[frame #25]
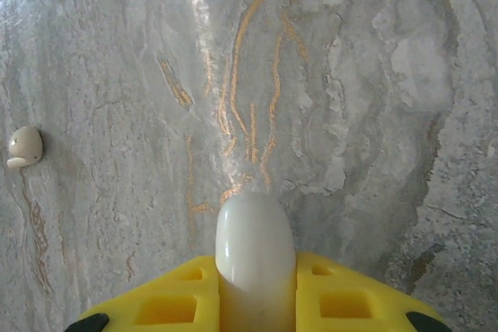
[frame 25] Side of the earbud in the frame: left.
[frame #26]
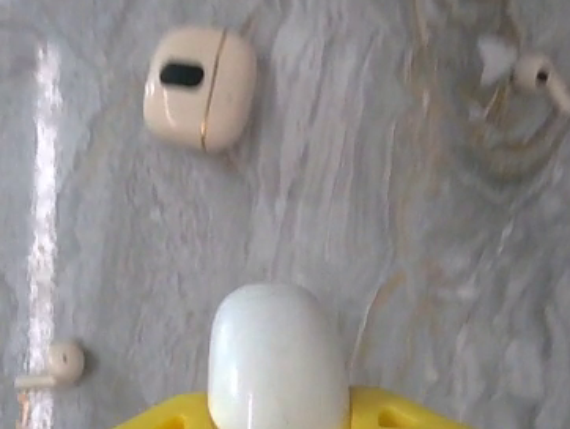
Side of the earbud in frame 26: right.
